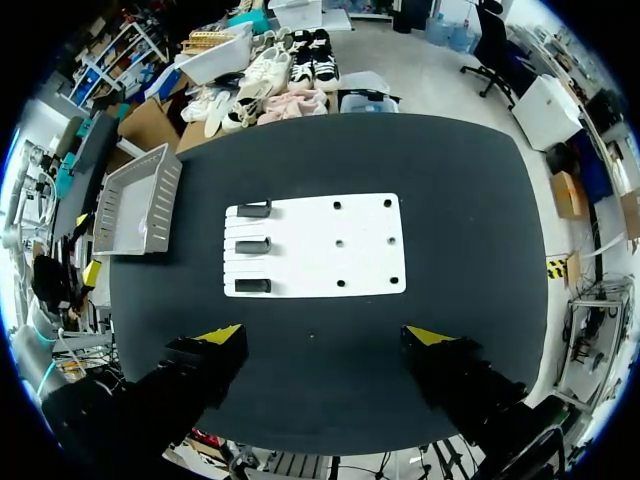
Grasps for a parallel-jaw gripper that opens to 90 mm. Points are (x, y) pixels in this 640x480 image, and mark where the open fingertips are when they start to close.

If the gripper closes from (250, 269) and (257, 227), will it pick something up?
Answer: Yes

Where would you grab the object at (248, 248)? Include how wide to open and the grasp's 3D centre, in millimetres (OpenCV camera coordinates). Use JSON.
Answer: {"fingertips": [[257, 235], [258, 261]], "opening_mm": 42, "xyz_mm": [-107, -4, 329]}

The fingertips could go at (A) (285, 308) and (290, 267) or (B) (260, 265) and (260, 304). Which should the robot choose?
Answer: B

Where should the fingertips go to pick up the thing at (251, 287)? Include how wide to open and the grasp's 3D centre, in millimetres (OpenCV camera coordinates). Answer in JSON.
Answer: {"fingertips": [[257, 272], [257, 297]], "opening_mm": 40, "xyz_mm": [-106, 54, 321]}

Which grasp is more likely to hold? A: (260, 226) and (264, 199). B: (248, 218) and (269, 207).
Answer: A

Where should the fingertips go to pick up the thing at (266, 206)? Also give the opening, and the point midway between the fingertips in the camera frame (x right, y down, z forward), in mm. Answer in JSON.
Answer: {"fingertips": [[258, 201], [258, 224]], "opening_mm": 41, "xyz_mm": [-110, -64, 336]}

